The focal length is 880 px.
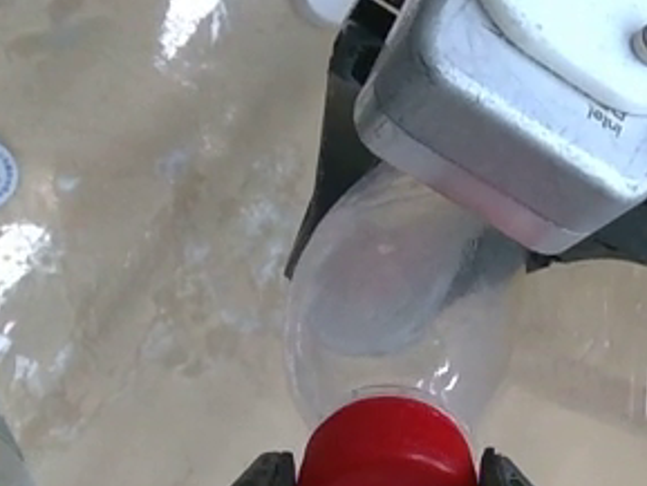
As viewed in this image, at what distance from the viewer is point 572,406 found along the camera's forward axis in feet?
1.38

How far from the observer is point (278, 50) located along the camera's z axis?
437mm

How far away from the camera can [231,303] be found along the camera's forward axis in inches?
17.39

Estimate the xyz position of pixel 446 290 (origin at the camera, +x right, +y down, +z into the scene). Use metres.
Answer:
(0.027, 0.011, 0.194)

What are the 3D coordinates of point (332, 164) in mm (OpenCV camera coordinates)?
(3, -19, 230)

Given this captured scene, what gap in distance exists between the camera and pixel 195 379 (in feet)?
1.44

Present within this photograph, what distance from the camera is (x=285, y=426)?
0.46 m

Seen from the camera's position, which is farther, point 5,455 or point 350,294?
point 5,455

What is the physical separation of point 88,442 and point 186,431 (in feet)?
0.16

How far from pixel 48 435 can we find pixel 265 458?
0.30 metres

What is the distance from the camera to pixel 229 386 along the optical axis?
44.7cm

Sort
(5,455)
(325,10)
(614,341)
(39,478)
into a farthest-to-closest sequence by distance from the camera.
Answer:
1. (325,10)
2. (39,478)
3. (614,341)
4. (5,455)

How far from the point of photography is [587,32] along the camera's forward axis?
0.12m

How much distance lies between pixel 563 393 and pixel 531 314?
43mm

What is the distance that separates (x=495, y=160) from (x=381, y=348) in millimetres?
72

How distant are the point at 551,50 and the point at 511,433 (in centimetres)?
44.6

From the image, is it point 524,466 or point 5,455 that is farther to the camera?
point 524,466

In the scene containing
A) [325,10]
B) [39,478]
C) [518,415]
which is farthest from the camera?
[518,415]

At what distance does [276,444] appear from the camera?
0.46 metres

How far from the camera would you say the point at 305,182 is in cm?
45.1

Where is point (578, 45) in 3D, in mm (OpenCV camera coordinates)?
(35, -27, 123)

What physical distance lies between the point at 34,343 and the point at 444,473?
1.007 ft

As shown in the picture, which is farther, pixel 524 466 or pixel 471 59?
pixel 524 466
